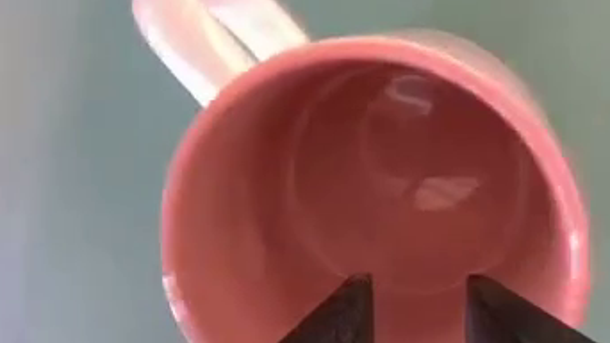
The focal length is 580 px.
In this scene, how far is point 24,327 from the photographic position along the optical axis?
10.57 inches

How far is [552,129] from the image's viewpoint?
186 mm

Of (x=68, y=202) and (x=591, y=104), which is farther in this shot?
(x=68, y=202)

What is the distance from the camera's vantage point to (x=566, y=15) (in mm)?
177

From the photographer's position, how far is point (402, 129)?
0.176 meters

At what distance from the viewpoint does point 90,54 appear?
227mm

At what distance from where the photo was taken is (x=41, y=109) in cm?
23.8

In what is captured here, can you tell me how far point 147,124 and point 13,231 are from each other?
0.082m

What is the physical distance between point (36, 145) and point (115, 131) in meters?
0.036

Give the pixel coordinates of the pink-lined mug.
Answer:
[371, 220]

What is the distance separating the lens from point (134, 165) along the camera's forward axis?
0.233m

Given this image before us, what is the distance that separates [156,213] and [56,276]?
0.193 feet

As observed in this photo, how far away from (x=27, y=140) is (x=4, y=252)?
54 millimetres

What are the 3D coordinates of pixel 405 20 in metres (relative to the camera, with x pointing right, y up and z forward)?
(0.034, 0.050, 0.191)

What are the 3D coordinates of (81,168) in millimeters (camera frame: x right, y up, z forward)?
(-88, 1, 240)

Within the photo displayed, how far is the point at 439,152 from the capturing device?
17.5cm

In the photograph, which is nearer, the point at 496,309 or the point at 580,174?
the point at 496,309

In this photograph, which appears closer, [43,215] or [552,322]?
[552,322]
